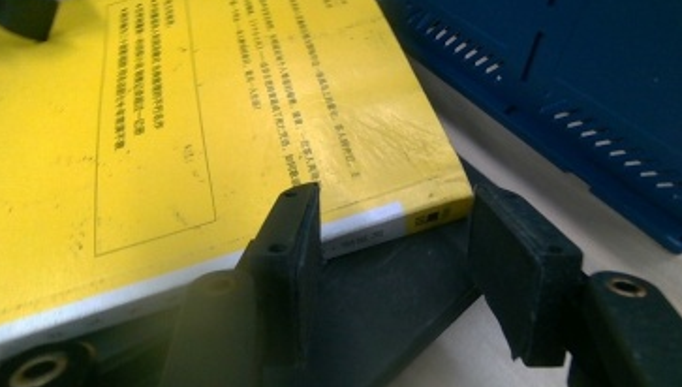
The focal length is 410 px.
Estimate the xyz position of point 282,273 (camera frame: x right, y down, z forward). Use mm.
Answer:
(-9, 13, 66)

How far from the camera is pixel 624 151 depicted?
0.14 meters

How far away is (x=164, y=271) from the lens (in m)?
0.09

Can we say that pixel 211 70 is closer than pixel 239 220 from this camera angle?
No

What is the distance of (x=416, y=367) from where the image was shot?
138 millimetres

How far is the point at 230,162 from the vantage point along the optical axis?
0.352 ft

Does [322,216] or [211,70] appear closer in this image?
[322,216]

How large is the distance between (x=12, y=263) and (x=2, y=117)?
0.202 feet

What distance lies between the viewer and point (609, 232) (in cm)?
15.2

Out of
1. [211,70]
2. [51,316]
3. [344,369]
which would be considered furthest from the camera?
[211,70]

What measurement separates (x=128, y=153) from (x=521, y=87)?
14.9cm

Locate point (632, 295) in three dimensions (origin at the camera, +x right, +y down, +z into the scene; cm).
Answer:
(4.5, 1.6, 6.1)

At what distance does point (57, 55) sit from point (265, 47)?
0.08m

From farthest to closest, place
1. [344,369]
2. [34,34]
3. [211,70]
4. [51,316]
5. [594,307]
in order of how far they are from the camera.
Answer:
[34,34], [211,70], [344,369], [51,316], [594,307]

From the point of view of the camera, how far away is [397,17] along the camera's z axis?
0.691 ft

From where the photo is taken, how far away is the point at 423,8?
7.48 inches

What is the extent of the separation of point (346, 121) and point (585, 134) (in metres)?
0.10

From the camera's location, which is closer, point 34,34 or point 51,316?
point 51,316

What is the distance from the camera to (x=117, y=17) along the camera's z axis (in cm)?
16.8

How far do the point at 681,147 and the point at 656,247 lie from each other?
4.1 cm

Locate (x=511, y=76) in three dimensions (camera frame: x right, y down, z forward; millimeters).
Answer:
(73, -50, 169)

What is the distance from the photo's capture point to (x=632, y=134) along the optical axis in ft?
0.46

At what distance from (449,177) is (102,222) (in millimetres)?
85
